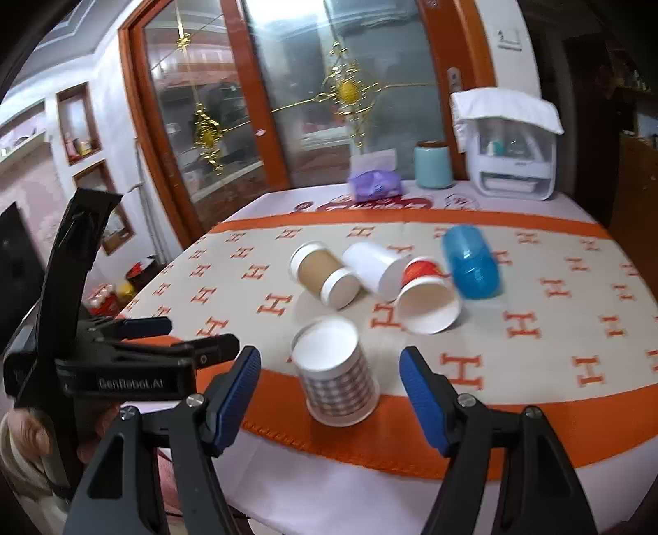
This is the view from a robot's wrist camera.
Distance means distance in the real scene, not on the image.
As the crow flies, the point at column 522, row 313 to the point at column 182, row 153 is 1495 mm.
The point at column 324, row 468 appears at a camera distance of 176 mm.
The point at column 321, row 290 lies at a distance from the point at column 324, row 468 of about 206 mm.
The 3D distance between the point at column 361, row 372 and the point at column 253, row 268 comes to 351 mm.
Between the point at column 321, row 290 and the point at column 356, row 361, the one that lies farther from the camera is the point at column 321, row 290.
